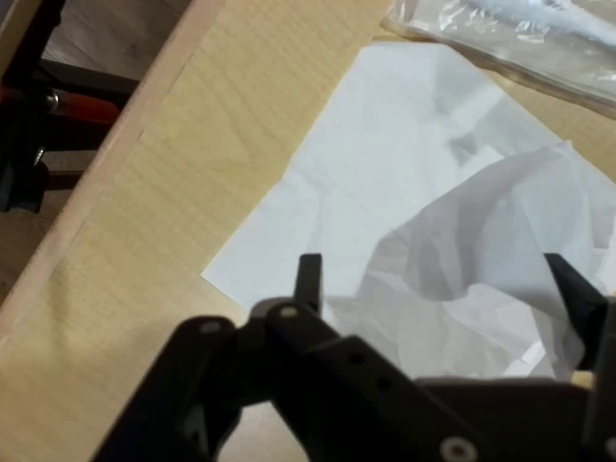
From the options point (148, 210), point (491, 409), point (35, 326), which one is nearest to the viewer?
point (491, 409)

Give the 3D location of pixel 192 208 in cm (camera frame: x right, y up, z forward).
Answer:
(-7.4, 1.5, 31.3)

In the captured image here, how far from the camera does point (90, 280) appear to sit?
33.7 centimetres

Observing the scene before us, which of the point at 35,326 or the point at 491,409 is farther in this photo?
the point at 35,326

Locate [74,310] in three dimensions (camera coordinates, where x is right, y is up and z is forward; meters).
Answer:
(-0.163, -0.056, 0.344)

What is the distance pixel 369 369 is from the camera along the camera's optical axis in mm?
90

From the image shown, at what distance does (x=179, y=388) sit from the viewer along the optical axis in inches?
3.65

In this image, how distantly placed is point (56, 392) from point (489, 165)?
341mm

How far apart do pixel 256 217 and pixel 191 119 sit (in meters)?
0.074

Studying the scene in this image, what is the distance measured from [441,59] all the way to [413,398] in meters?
0.233

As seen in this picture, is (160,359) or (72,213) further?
(72,213)

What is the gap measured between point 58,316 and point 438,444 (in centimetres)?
34.2

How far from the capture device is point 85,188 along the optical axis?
326mm

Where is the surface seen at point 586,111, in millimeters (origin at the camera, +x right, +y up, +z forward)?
(159, 68, 257)

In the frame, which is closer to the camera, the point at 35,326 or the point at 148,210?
the point at 148,210

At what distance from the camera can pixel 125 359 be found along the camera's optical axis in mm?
344

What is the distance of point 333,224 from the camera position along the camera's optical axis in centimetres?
29.6

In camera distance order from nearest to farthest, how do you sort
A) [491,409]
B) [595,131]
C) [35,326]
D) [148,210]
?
[491,409], [595,131], [148,210], [35,326]

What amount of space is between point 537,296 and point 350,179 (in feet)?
0.506

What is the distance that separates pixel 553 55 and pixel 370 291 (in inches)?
6.71

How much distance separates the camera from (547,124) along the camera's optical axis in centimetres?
26.2

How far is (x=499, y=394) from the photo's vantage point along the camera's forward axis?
0.091 metres

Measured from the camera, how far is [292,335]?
0.110 metres
